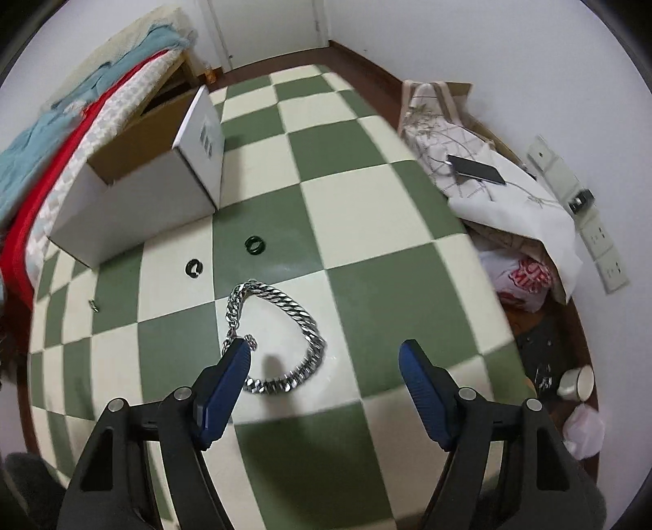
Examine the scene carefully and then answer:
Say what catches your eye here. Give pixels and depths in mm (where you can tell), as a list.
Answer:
- green-and-cream checked table [366,195]: 173 mm
- silver chain bracelet [281,338]
- phone [476,169]: 476 mm

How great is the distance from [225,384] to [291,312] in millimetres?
69

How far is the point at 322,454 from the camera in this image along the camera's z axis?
0.109 metres

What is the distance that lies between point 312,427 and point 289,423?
0.013m

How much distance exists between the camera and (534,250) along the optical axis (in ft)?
1.188

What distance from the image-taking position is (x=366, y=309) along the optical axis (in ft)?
0.459

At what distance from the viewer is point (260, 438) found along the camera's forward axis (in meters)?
0.115

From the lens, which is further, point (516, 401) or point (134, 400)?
point (134, 400)

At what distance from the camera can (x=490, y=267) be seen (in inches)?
18.92

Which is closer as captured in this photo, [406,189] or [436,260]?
[436,260]

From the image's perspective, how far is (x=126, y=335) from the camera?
0.147m

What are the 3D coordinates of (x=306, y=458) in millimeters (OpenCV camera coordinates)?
(-10, 97, 109)

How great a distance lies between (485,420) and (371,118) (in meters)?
0.261

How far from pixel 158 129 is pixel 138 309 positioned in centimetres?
18.6

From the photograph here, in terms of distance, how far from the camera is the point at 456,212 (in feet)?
1.498

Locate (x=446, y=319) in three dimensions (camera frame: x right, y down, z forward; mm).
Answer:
(71, 25, 132)

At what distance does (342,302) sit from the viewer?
0.143 meters

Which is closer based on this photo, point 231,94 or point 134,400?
point 134,400
